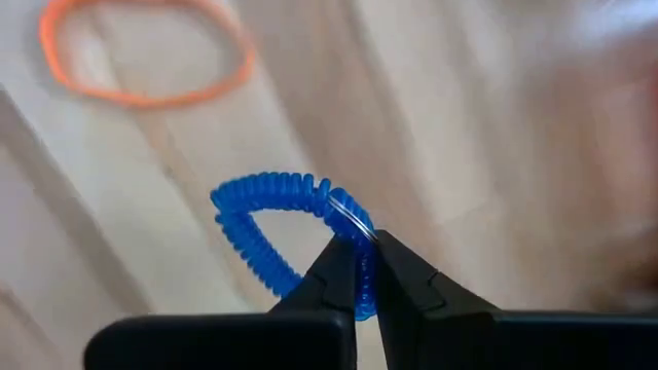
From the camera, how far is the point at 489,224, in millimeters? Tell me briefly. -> Depth: 168 mm.
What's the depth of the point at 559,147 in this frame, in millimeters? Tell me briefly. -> Roughly 166 mm.
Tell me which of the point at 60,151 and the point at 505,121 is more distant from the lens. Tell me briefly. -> the point at 505,121
